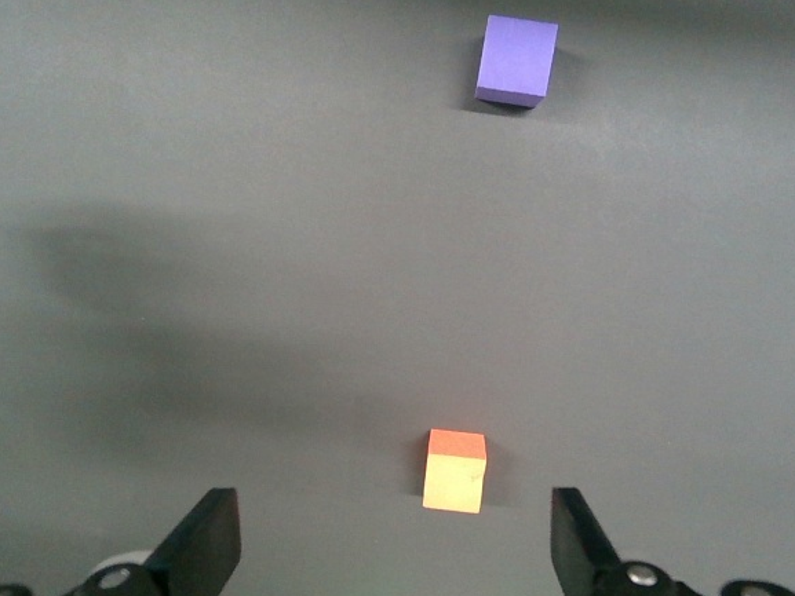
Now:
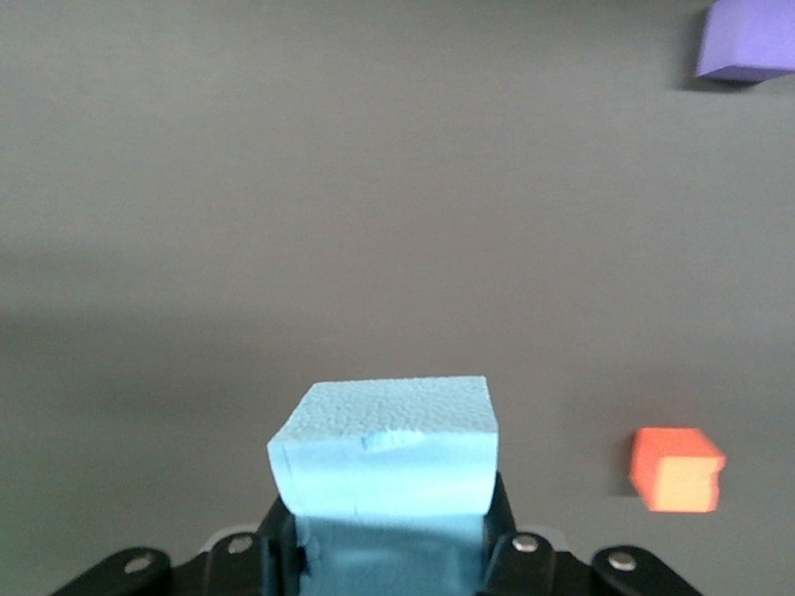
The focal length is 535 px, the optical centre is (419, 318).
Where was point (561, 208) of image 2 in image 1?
[353, 211]
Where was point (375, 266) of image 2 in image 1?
[185, 253]
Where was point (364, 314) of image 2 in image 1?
[175, 297]
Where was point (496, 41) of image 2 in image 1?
[293, 56]
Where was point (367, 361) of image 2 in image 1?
[177, 341]
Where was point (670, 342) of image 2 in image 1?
[458, 346]
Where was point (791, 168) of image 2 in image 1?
[567, 189]
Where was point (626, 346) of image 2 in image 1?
[416, 347]
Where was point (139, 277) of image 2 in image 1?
out of view
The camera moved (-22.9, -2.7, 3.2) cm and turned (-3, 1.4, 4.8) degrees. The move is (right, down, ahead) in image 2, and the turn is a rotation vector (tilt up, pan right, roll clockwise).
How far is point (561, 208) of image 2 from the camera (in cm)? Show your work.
In image 1: (353, 211)
Lens distortion: small
Without the rotation = (353, 211) rotated by (3, -1.4, -4.8) degrees = (329, 188)
Shift in x = 329 − 561 = -232 px
Pixels from centre = 329 − 419 = -90 px
Depth = (focal length × move right − pixels from centre × move ahead) / shift = (535 × (-22.9) − (-90) × 3.2) / (-232) = (-12251.5 − (-288)) / (-232) = -11963.5 / (-232) = 51.6 cm
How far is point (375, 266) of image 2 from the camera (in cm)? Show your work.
In image 1: (185, 253)
Lens distortion: small
Without the rotation = (185, 253) rotated by (3, -1.4, -4.8) degrees = (162, 244)
Shift in x = 162 − 375 = -213 px
Pixels from centre = 162 − 419 = -257 px
Depth = (focal length × move right − pixels from centre × move ahead) / shift = (535 × (-22.9) − (-257) × 3.2) / (-213) = (-12251.5 − (-822.4)) / (-213) = -11429.1 / (-213) = 53.7 cm
